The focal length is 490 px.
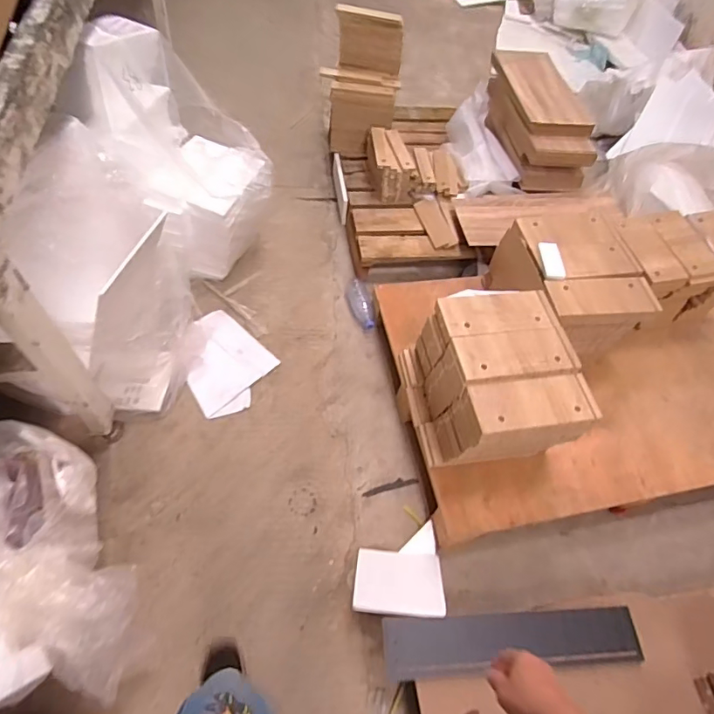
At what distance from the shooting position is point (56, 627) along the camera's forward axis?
2.535ft

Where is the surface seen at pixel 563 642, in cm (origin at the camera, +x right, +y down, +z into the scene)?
(45.9, 63.6, 109.5)

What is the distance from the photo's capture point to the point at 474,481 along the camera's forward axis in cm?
126.7

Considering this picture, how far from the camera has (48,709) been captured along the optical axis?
1.006m

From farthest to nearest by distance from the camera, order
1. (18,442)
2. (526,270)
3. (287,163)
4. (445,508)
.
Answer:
(287,163) > (526,270) > (445,508) > (18,442)

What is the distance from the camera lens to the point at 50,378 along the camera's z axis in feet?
3.369

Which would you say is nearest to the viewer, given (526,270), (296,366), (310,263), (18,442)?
(18,442)

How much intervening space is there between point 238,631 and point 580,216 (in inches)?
57.52

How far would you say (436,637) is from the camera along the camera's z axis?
104.0 cm

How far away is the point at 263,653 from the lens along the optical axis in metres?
1.125

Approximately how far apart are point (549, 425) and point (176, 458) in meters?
0.966

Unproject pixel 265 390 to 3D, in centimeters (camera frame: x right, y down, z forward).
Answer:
(-27.4, 10.1, 147.9)

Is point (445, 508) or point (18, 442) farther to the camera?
point (445, 508)

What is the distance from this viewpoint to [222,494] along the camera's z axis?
1.316 m

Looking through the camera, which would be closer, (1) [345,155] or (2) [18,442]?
(2) [18,442]

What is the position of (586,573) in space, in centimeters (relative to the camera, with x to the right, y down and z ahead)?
(59.8, 56.4, 128.2)

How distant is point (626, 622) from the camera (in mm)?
1095

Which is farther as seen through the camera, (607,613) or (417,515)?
(417,515)

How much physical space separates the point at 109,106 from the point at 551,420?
1.357m

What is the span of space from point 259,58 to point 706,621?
269.6 centimetres

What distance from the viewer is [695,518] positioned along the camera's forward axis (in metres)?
1.368

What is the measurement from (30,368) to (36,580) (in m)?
0.437

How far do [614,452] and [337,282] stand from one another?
1013mm
